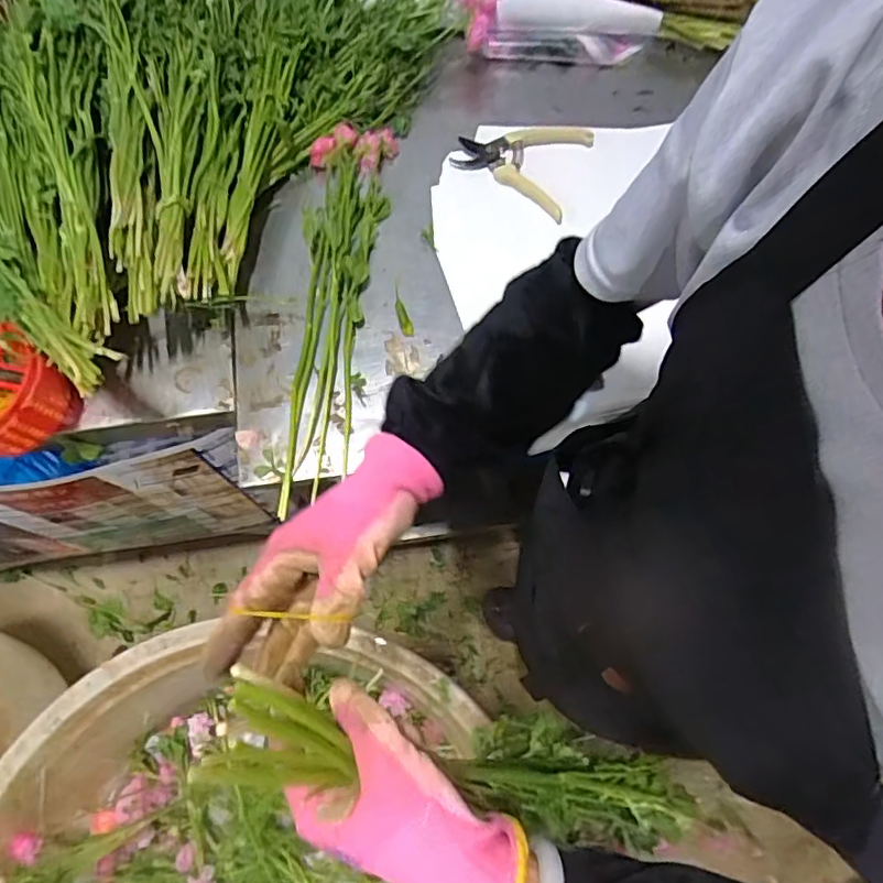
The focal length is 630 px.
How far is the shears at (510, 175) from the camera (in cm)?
78.8
